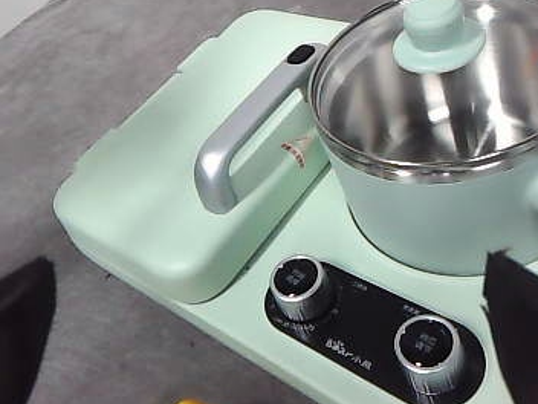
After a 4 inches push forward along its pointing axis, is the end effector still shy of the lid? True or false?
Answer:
True
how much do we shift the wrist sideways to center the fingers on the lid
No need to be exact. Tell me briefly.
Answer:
Around 4 inches to the right.
